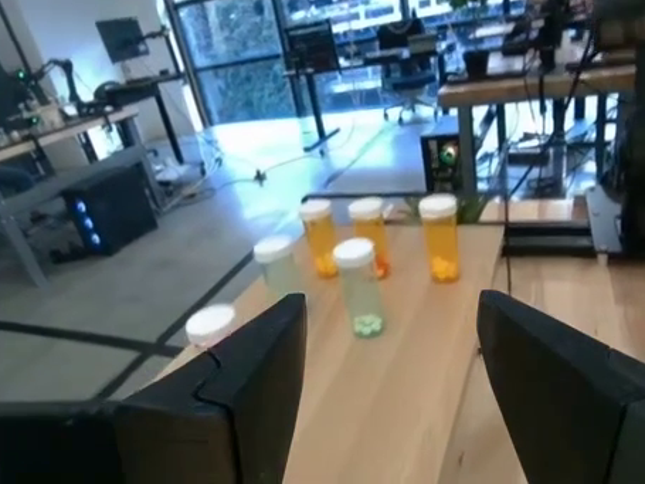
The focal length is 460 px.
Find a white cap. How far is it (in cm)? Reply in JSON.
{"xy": [352, 254], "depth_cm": 27.9}
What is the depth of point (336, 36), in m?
4.358
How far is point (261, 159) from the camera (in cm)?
449.5
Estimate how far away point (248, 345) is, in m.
0.077
